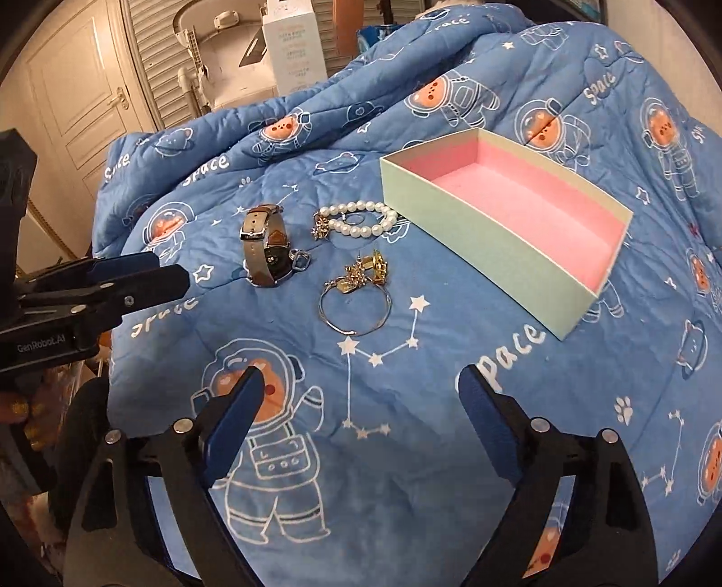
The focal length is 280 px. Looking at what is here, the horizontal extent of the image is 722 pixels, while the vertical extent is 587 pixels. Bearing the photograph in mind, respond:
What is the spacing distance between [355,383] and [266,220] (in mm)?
124

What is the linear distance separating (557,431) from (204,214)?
1.142 ft

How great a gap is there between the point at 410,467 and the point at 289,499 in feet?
0.21

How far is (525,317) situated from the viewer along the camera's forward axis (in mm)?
166

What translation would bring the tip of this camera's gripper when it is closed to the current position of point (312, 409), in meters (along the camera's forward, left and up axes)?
(0.014, 0.028, -0.030)

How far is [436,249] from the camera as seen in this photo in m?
0.21

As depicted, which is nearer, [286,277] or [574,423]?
[574,423]

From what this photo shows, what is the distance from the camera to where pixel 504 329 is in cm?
16.3

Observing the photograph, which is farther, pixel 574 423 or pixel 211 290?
pixel 211 290

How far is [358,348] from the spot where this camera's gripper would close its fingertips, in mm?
39

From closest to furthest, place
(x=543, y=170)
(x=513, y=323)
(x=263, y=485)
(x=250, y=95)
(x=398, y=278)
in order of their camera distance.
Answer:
(x=263, y=485)
(x=513, y=323)
(x=398, y=278)
(x=543, y=170)
(x=250, y=95)

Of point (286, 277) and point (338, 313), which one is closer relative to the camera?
point (338, 313)

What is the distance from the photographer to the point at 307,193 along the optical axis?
28.4 cm

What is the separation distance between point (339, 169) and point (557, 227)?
0.829 ft

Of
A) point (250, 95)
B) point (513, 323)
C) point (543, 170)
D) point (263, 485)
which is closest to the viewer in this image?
point (263, 485)

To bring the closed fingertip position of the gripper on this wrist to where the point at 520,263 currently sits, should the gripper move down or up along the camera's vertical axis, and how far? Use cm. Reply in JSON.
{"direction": "up", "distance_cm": 5.4}

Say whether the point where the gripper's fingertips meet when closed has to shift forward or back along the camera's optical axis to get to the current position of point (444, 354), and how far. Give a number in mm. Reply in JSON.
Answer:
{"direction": "forward", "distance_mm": 30}

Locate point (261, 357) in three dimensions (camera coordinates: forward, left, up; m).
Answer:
(0.167, 0.063, -0.043)

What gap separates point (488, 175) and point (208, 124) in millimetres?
366

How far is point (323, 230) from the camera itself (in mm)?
242

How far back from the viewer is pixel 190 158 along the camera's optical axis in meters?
0.29

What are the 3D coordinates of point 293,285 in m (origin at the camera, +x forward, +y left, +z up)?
(0.209, 0.051, 0.005)

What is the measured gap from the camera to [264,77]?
3.054 feet

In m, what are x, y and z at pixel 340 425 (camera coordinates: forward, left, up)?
(0.137, 0.011, -0.072)

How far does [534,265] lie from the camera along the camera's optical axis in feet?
0.47

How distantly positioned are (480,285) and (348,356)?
0.11 metres

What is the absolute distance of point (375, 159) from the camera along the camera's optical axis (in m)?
0.32
